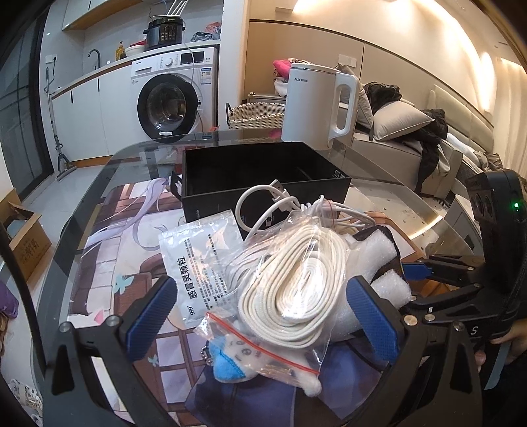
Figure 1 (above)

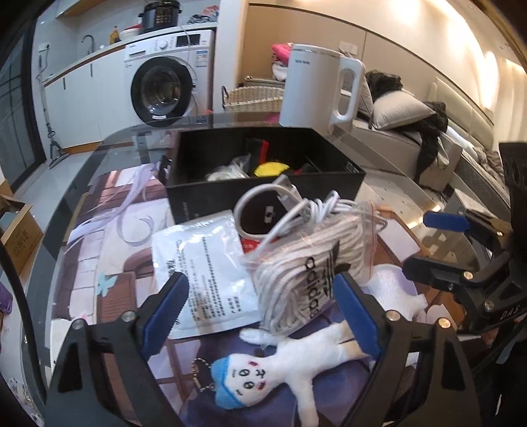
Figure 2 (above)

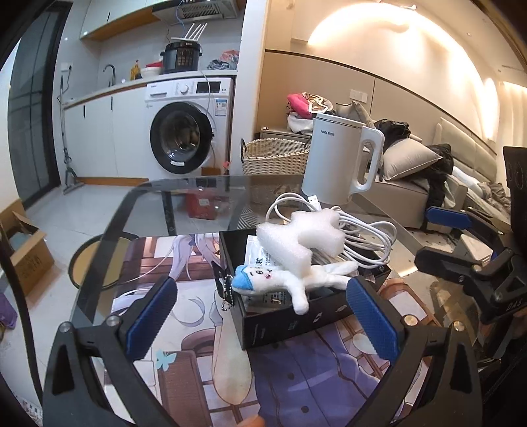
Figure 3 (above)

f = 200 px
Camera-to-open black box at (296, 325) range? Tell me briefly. Depth: 18 cm.
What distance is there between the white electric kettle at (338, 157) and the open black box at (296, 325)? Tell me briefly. Looks like 40 cm.
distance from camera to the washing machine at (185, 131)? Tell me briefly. Around 126 cm.
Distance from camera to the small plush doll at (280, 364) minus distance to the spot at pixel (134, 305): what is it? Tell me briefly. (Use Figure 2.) Something like -3 cm.
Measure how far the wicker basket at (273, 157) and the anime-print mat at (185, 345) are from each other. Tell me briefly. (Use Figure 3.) I get 95 cm.
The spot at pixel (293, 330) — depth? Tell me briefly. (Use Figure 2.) The depth is 12 cm.
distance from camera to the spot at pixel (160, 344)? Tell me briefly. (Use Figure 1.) Estimated at 13 cm.
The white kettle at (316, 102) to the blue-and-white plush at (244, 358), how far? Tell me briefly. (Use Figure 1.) I'd say 50 cm.
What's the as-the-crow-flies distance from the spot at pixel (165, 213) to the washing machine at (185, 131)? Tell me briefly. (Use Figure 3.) ~108 cm
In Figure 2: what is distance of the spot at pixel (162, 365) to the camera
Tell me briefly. Maybe 10 cm.
